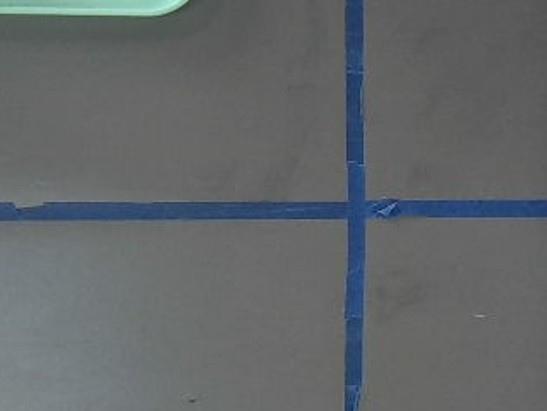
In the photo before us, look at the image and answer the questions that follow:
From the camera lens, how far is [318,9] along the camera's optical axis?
17.54 inches

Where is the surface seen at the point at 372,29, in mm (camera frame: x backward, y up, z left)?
(-446, 97, -55)

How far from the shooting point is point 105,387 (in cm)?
45.0

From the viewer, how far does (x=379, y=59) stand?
44.6 cm

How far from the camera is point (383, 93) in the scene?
447 millimetres

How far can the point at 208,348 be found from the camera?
0.450 metres

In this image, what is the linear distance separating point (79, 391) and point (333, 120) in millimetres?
209

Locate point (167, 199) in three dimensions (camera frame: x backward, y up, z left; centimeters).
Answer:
(-44.8, 0.3, 5.9)

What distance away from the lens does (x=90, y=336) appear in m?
0.449

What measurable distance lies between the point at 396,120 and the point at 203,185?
114mm

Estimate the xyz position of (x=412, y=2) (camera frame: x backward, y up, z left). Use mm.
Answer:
(-445, 112, -77)

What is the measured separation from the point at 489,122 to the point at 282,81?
11.9cm

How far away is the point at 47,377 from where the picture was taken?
1.476 ft

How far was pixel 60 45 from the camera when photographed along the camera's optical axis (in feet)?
1.463

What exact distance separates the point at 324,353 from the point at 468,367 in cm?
8.4

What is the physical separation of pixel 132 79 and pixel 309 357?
0.184m

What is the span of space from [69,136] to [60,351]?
121mm

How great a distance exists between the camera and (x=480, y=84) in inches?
17.58
